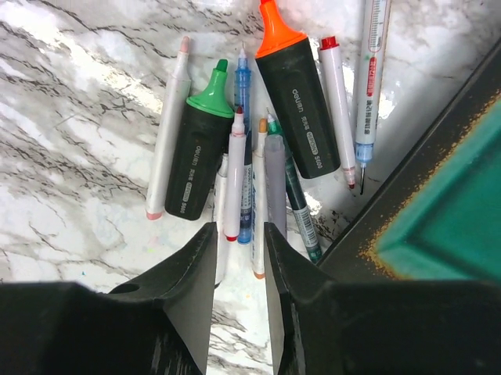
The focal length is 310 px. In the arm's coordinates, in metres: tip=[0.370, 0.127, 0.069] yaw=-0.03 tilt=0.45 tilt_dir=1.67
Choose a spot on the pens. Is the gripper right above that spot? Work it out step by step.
Pens: pixel (247, 180)
Going straight down, the gripper lands at: (246, 192)
Offset right in the image ≈ 0.001 m
Offset up in the image ≈ 0.008 m
Image right, in the arm's axes = (cos(yaw), sin(yaw)) = (cos(-0.03), sin(-0.03)) = (1.000, -0.030)
Image up, in the arm's axes = (-sin(yaw), cos(yaw)) = (0.030, 1.000)
Move = offset right * image right + offset up * image up = 0.001 * (1.000, -0.030) + 0.008 * (0.030, 1.000) = (0.001, 0.008) m
New position = tip + move = (0.370, 0.127) + (0.001, 0.008) = (0.371, 0.135) m
Length of the move = sqrt(0.001^2 + 0.008^2) = 0.008 m
Lined up (within 0.02 m)? 0.008 < 0.02, so yes
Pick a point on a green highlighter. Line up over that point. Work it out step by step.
Green highlighter: pixel (200, 152)
Going straight down, the gripper lands at: (246, 192)
Offset right in the image ≈ -0.025 m
Offset up in the image ≈ 0.027 m
Image right, in the arm's axes = (cos(yaw), sin(yaw)) = (cos(-0.03), sin(-0.03)) = (1.000, -0.030)
Image up, in the arm's axes = (-sin(yaw), cos(yaw)) = (0.030, 1.000)
Move = offset right * image right + offset up * image up = -0.025 * (1.000, -0.030) + 0.027 * (0.030, 1.000) = (-0.024, 0.028) m
New position = tip + move = (0.370, 0.127) + (-0.024, 0.028) = (0.346, 0.155) m
Length of the move = sqrt((-0.024)^2 + 0.028^2) = 0.037 m
Lined up to begin with (within 0.02 m)? 0.037 >= 0.02, so no
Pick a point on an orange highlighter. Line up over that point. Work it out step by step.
Orange highlighter: pixel (293, 102)
Going straight down, the gripper lands at: (246, 192)
Offset right in the image ≈ 0.025 m
Offset up in the image ≈ 0.055 m
Image right, in the arm's axes = (cos(yaw), sin(yaw)) = (cos(-0.03), sin(-0.03)) = (1.000, -0.030)
Image up, in the arm's axes = (-sin(yaw), cos(yaw)) = (0.030, 1.000)
Move = offset right * image right + offset up * image up = 0.025 * (1.000, -0.030) + 0.055 * (0.030, 1.000) = (0.027, 0.054) m
New position = tip + move = (0.370, 0.127) + (0.027, 0.054) = (0.397, 0.181) m
Length of the move = sqrt(0.027^2 + 0.054^2) = 0.060 m
Lined up to begin with (within 0.02 m)? 0.060 >= 0.02, so no
